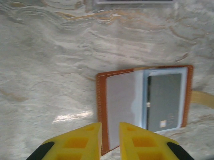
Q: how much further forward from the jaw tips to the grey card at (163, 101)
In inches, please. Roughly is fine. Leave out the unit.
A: 3
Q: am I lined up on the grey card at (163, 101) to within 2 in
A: No.
